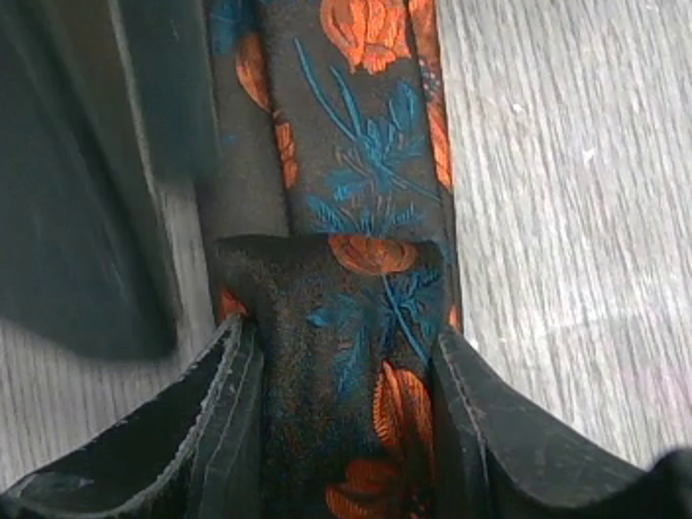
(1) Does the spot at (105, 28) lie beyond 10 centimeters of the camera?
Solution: Nope.
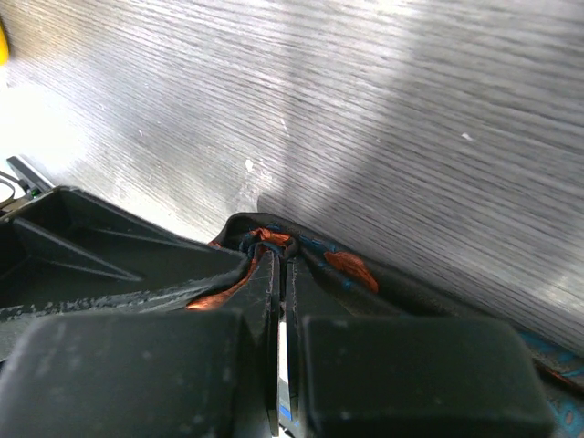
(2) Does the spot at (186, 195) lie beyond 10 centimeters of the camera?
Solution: Yep.
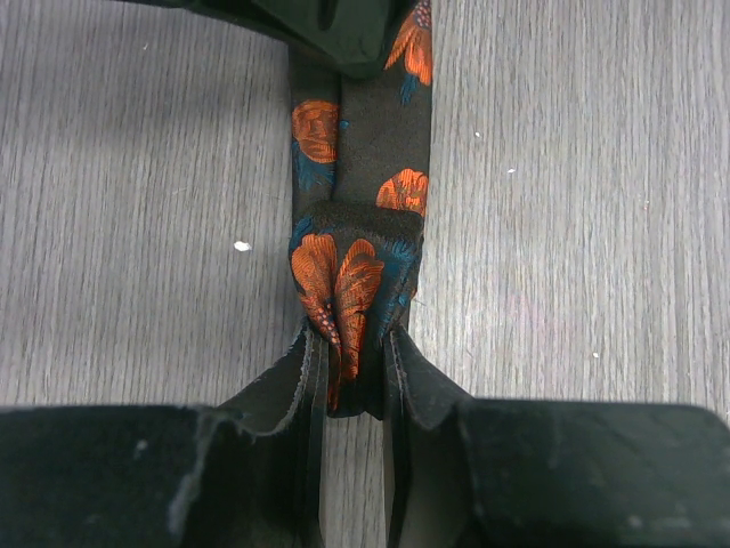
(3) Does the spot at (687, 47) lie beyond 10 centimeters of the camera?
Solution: Yep.
